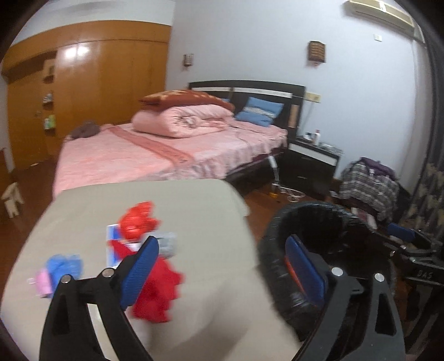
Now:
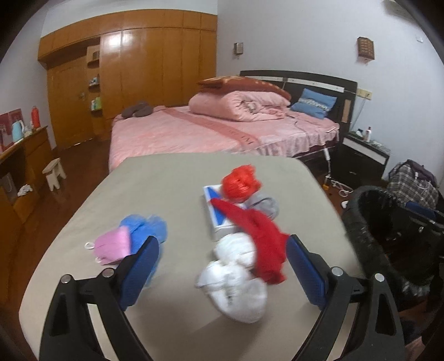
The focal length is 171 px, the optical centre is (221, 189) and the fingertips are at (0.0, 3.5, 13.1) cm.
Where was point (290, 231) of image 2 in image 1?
[185, 268]
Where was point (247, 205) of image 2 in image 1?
[140, 245]
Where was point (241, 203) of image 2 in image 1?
[135, 243]
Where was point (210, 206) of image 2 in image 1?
[107, 247]
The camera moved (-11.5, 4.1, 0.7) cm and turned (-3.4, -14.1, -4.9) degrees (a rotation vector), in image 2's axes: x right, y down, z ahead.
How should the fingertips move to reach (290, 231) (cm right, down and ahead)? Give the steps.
Match in image 1: (185, 268)
Lens distortion: too large to triangulate
Depth by eye: about 25.6 cm
Right of the camera: about 11.1 cm
Down from the camera: about 6.9 cm
Offset = (right, down, depth) - fingertips = (11.1, 6.9, 25.6) - (0.0, 3.5, 13.1) = (11.1, 3.4, 12.5) cm
Would the fingertips close on that exact spot? no
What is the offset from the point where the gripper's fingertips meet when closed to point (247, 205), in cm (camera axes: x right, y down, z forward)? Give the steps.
Match in image 1: (140, 245)
Lens distortion: too large to triangulate
Depth by eye: about 25.9 cm
Right of the camera = (x - centre x) * depth / focal length = (247 - 221) * 25.9 / 171 = 3.9 cm
Down from the camera = (y - centre y) * depth / focal length = (205 - 189) * 25.9 / 171 = 2.4 cm
Offset = (right, down, depth) - fingertips = (3.9, 2.4, 25.9) - (0.0, 3.5, 13.1) = (3.9, -1.1, 12.8) cm
Would the fingertips close on that exact spot? no
